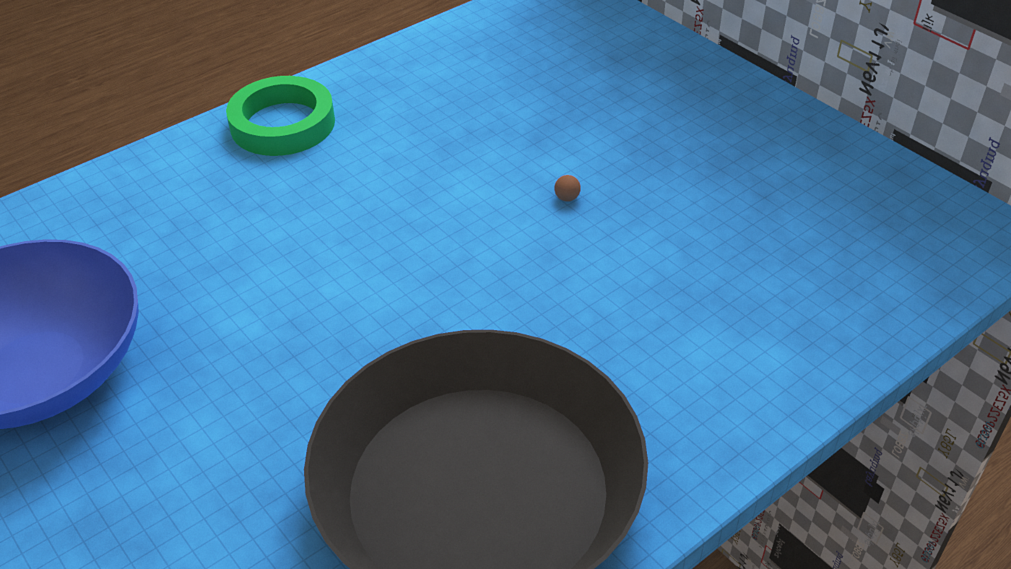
Q1. how much deeper in the frame is the ball at [567, 188] than pixel [632, 425]
Measure in cm.
A1. 22.8cm.

Q2. Camera distance of pixel [536, 369], in cm?
A2. Close to 83.1cm.

Q3. Is pixel [126, 325] more than 200cm from where the picture was taken? Write 1 for yes and 0 for no.
A3. 0

Q4. Please give distance of pixel [536, 369] from the ball at [567, 188]. Measure in cm.
A4. Roughly 23.0cm in a straight line.

Q5. Tell me the distance from the viewpoint to pixel [989, 431]. Measure in cm.
A5. It's 115.1cm away.

Q6. What distance is pixel [117, 356] from the camera at, in cm?
A6. About 81.4cm from the camera.

Q7. What is the true 3D distance from pixel [117, 356] to pixel [632, 425], in cm?
A7. Roughly 39.3cm in a straight line.

